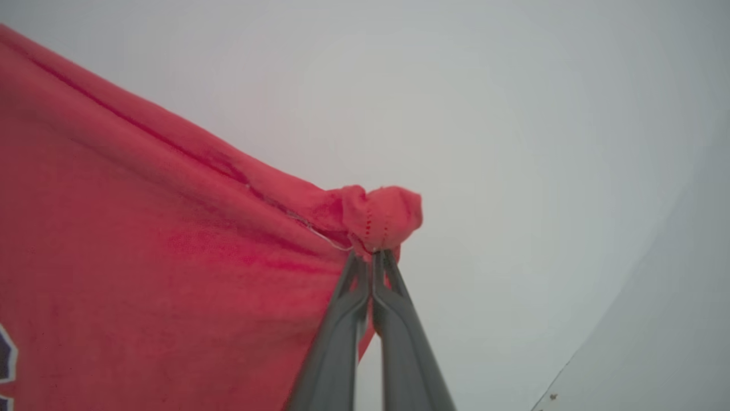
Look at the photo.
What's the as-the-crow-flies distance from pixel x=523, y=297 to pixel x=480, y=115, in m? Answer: 0.25 m
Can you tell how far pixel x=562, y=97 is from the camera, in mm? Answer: 331 mm
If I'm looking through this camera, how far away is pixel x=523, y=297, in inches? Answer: 15 in
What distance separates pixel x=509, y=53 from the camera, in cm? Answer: 32 cm
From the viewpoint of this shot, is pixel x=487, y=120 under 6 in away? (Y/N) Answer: N
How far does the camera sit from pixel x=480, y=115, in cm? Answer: 34 cm
